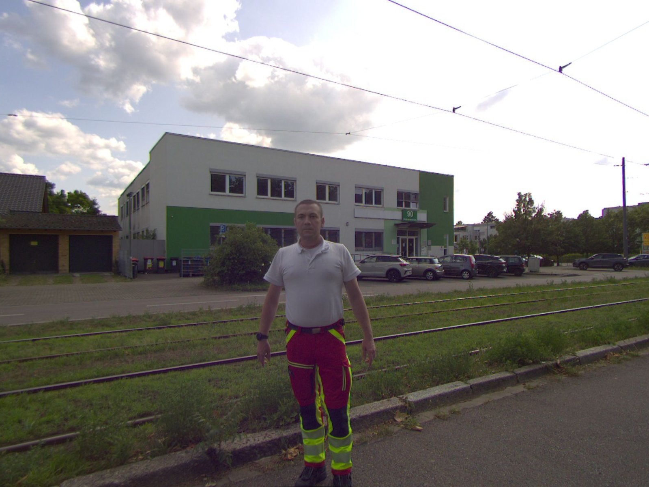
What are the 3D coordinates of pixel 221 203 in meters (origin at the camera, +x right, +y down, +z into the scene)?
(-7.58, -2.84, 29.18)

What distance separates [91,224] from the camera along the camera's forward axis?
24.4m

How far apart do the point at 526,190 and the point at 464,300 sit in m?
41.1

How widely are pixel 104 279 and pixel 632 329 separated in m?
21.6

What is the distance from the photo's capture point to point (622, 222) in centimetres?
4968

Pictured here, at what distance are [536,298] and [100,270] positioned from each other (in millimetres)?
22893

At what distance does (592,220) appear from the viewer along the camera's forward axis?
51677 millimetres

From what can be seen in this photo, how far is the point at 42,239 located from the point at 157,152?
30.5ft

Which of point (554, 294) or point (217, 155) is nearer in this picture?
point (554, 294)

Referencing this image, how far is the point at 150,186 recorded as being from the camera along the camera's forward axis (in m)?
31.2

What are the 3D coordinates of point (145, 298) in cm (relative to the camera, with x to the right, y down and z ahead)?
(-605, 177, 1333)

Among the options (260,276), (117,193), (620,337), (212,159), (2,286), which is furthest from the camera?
(117,193)

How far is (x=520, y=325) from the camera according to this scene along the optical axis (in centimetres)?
784

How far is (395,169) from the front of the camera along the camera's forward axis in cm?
3864

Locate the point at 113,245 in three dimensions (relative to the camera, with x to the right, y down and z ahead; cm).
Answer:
(-1355, 13, 2543)

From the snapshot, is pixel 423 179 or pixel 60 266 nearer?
pixel 60 266

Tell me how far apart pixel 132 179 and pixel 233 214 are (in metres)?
17.1

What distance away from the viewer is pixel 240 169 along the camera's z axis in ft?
98.6

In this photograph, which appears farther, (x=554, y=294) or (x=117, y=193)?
(x=117, y=193)

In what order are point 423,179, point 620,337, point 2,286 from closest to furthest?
point 620,337 → point 2,286 → point 423,179

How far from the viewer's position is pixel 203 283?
1868 cm

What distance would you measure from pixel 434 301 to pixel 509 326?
3612mm

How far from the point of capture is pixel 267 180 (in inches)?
1235
